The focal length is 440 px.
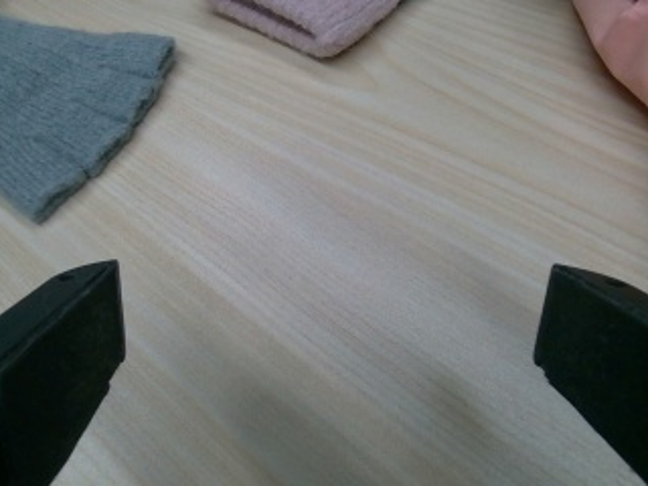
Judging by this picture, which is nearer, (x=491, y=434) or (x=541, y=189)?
(x=491, y=434)

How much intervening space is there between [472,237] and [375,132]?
5.3 centimetres

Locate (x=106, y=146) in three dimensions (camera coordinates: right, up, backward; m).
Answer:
(-0.081, 0.036, -0.157)

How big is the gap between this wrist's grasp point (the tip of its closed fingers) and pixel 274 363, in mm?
33

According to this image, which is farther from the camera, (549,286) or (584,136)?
(584,136)

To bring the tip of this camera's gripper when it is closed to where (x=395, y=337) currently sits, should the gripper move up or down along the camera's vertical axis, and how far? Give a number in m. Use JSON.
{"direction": "down", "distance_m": 0.021}

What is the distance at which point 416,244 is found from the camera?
0.145 m

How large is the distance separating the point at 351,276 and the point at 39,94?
14.4 cm

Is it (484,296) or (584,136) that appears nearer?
(484,296)

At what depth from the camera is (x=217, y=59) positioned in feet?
0.613

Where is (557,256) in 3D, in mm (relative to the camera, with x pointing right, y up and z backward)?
(72, -4, -143)

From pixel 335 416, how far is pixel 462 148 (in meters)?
0.104

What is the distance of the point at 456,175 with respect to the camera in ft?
0.519

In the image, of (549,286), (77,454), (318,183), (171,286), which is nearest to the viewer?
(549,286)

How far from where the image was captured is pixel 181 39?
0.634ft

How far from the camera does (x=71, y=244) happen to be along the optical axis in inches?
5.60

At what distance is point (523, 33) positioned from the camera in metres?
0.195

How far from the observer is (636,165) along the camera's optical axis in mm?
160

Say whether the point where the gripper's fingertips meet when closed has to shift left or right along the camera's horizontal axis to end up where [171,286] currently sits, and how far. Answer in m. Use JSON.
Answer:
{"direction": "left", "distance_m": 0.047}

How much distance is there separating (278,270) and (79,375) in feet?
0.250

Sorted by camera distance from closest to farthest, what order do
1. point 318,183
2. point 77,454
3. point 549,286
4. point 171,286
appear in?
point 549,286
point 77,454
point 171,286
point 318,183

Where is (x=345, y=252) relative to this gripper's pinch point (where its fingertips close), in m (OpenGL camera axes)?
(0.008, 0.004, -0.030)

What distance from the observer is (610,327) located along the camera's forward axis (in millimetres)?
76

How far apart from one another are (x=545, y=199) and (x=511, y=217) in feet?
0.048

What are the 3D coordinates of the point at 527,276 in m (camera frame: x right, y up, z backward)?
(0.061, -0.010, -0.139)

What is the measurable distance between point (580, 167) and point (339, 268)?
0.093 metres

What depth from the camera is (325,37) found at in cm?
17.6
